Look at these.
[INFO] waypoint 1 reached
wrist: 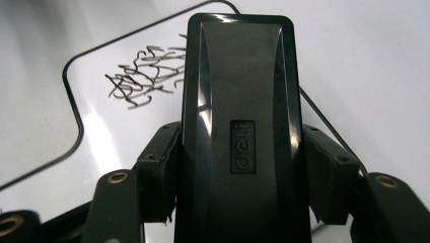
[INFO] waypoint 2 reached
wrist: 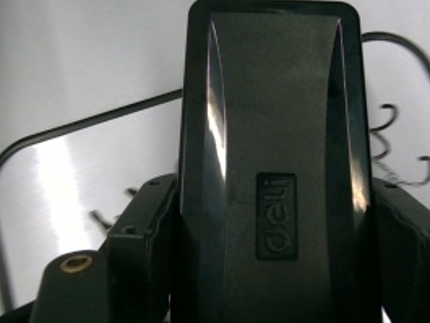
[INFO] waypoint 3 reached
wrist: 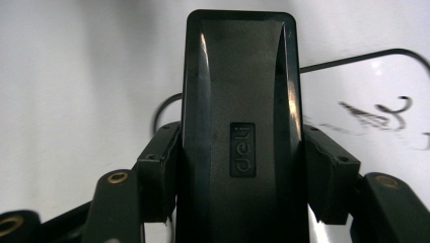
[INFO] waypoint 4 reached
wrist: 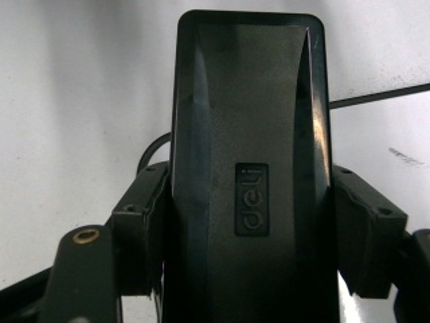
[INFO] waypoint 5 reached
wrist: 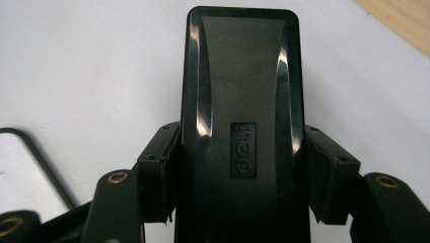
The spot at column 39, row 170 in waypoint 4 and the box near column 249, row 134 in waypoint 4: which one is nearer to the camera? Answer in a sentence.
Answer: I'd say the box near column 249, row 134 in waypoint 4.
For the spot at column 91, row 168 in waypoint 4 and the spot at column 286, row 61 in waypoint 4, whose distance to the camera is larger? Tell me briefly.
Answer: The spot at column 91, row 168 in waypoint 4.
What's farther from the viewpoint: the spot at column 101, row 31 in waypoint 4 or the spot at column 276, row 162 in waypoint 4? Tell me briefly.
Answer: Farther: the spot at column 101, row 31 in waypoint 4
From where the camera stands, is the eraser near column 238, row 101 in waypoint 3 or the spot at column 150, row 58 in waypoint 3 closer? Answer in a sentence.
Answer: That's the eraser near column 238, row 101 in waypoint 3.
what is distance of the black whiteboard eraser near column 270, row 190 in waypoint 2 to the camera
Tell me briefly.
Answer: 3.0in or so.
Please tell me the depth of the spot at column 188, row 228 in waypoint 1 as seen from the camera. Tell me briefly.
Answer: 2.8in or so.
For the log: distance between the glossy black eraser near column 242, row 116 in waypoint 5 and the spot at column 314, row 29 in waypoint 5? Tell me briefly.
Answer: Close to 5.1in.
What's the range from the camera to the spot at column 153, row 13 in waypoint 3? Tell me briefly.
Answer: 5.3in from the camera.
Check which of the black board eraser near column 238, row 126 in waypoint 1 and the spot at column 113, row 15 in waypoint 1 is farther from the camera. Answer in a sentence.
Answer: The spot at column 113, row 15 in waypoint 1 sits farther back.
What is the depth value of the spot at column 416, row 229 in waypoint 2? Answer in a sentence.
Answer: The spot at column 416, row 229 in waypoint 2 sits about 2.5in away.
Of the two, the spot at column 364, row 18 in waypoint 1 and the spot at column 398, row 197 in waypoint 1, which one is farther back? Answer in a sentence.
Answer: I think the spot at column 364, row 18 in waypoint 1.
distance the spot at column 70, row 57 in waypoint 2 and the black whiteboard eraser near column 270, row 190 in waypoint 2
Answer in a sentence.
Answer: They're about 3.8in apart.
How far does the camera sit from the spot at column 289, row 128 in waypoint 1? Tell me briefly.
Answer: Estimated at 3.0in.
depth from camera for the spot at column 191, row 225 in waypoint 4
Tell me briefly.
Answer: Roughly 3.0in from the viewpoint.
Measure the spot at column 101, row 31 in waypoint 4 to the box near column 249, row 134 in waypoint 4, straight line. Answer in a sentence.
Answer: It's about 3.6in.
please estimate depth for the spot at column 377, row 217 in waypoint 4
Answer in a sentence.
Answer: It's 2.4in away.
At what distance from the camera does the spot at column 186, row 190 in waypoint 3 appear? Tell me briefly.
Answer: Roughly 3.0in.
